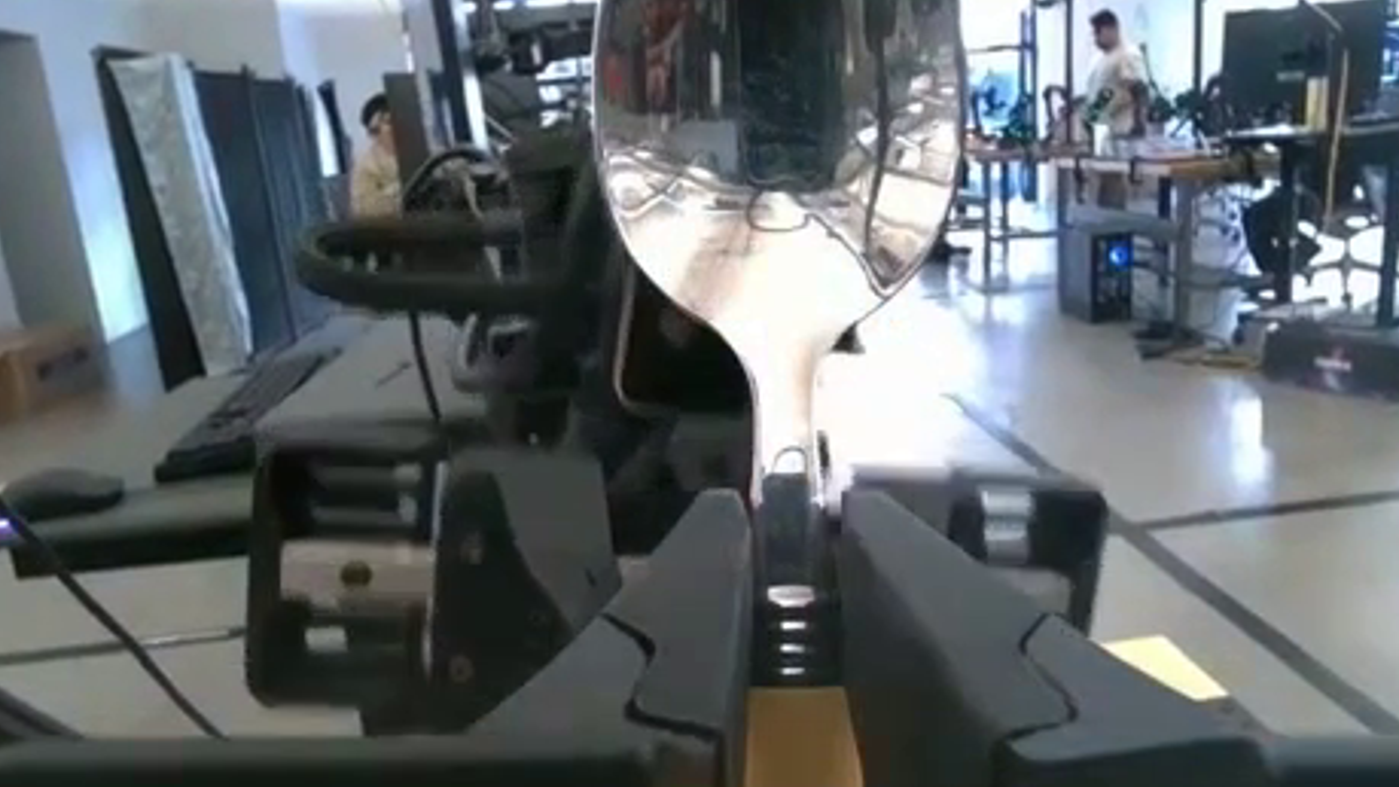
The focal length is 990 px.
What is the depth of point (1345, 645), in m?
2.157
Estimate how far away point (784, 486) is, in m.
0.106
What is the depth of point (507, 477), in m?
0.189
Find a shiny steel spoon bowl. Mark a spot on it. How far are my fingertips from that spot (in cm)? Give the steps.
Where the fingertips would meet: at (807, 530), depth ≈ 10.9 cm
Shiny steel spoon bowl: at (775, 50), depth ≈ 11.6 cm
Forward = object depth − fingertip depth = 11.6 − 10.9 = 0.7 cm
Right of the fingertips ≈ -0.3 cm
Down from the fingertips ≈ -5.5 cm
Total distance = √(forward² + right² + down²) = √(0.7² + (-0.3)² + (-5.5)²) = 5.6 cm
